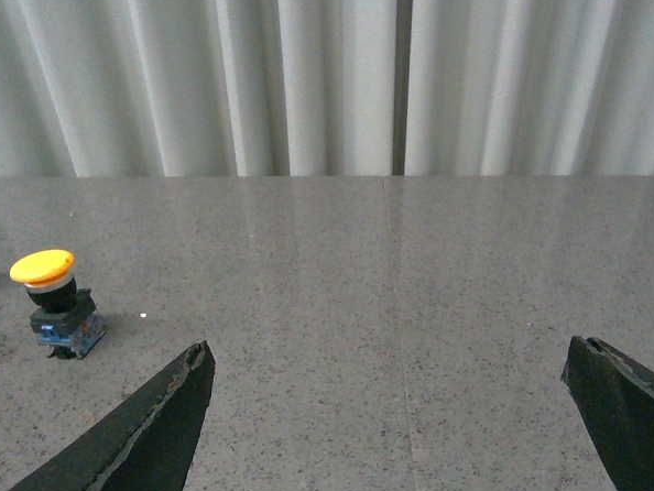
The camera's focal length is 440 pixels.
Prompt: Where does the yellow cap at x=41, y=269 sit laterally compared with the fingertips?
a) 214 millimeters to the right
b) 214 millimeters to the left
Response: b) 214 millimeters to the left

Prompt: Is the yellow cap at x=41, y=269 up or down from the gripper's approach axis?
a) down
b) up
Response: a) down

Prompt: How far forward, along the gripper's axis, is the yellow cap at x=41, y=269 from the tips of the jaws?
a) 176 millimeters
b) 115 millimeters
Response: a) 176 millimeters

